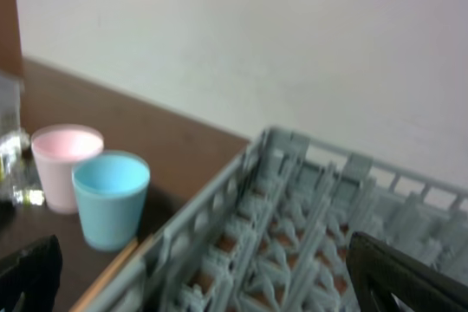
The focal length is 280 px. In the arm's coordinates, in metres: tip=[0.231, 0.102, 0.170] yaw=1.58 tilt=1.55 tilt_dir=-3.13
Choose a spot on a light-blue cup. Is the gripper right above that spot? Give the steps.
Light-blue cup: pixel (112, 176)
Where the gripper would land: below the picture
Offset right in the picture ≈ -0.092 m
Offset up in the picture ≈ 0.206 m
Picture right, in the arm's axes = (cos(yaw), sin(yaw)) = (cos(1.58), sin(1.58)) = (-0.009, 1.000)
Picture up, in the arm's axes = (-sin(yaw), cos(yaw)) = (-1.000, -0.009)
Move = offset right × picture right + offset up × picture up = -0.092 × (-0.009, 1.000) + 0.206 × (-1.000, -0.009) = (-0.205, -0.094) m
New position = tip + move = (0.231, 0.102) + (-0.205, -0.094) = (0.026, 0.008) m
Distance to move = √((-0.205)² + (-0.094)²) = 0.226 m
Lined up (within 0.02 m)? 0.226 ≥ 0.02, so no
